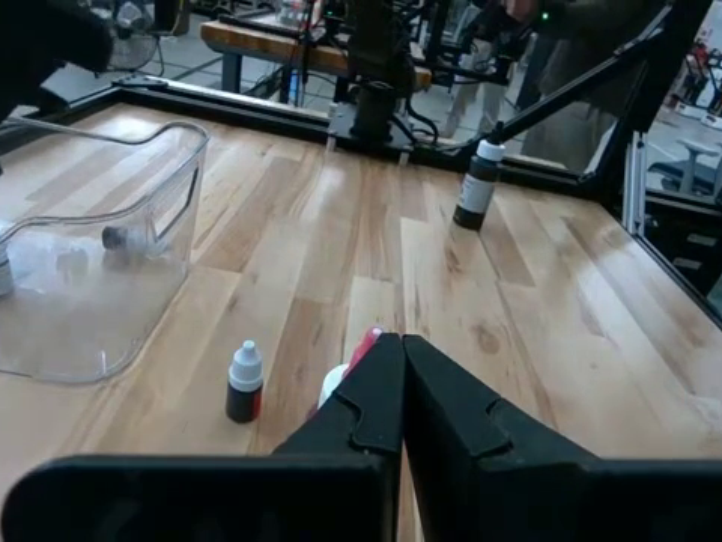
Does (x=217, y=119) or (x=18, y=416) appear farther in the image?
(x=217, y=119)

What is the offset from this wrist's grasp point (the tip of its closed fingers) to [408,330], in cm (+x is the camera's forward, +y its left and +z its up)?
(26.3, -2.5, -2.5)

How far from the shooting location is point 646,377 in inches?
14.93

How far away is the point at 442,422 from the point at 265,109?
0.746 m

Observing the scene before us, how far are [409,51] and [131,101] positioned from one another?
41.1 centimetres

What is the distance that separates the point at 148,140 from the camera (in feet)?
1.862

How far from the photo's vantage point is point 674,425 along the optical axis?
1.107 ft

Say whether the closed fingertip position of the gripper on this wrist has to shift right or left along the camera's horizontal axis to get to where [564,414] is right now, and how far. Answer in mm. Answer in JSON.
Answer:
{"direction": "right", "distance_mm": 127}

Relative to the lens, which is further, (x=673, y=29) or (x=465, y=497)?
(x=673, y=29)

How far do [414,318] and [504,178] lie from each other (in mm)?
431

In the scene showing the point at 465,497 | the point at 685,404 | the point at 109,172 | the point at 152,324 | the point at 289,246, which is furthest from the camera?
the point at 109,172

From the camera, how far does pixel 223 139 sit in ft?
2.156

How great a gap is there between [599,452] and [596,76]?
0.556 m

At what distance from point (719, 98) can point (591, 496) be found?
12.263ft

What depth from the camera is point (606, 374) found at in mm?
373

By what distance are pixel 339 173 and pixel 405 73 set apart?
17.2 centimetres

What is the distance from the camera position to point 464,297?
1.403 ft

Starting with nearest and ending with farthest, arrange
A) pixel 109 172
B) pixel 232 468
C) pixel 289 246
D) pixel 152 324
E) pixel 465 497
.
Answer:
pixel 232 468, pixel 465 497, pixel 152 324, pixel 289 246, pixel 109 172

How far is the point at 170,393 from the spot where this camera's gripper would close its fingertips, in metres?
0.210

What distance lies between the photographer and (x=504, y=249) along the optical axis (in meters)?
0.531

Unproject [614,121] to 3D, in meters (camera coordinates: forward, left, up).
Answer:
(0.730, -0.382, 0.226)

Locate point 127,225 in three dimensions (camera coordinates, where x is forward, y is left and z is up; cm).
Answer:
(25.3, 12.1, 2.4)

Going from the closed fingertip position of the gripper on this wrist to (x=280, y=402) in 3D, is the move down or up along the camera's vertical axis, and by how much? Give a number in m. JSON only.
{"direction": "down", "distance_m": 0.057}

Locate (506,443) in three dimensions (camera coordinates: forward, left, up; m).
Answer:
(0.060, -0.018, -0.021)

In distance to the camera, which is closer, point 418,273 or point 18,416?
point 18,416

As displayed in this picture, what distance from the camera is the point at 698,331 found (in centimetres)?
45.8

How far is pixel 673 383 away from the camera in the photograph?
14.99 inches
